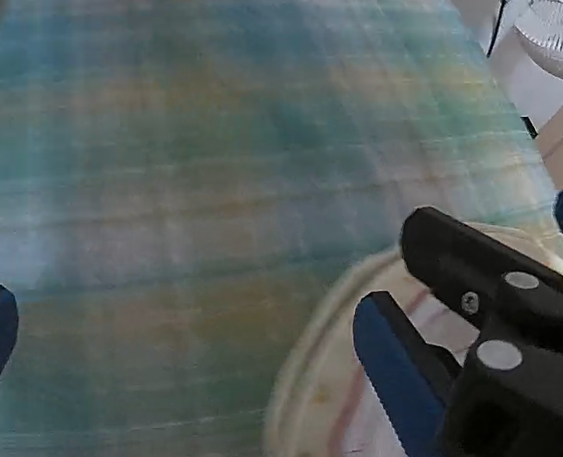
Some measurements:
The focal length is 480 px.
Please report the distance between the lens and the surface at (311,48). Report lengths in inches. 11.9 inches.
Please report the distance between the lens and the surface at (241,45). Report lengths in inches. 11.4 inches.
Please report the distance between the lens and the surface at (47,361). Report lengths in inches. 7.4 inches.
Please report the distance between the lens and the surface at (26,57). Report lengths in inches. 9.8 inches.
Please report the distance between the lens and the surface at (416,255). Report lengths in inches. 4.8 inches.
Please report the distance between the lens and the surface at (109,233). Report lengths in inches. 8.7 inches.
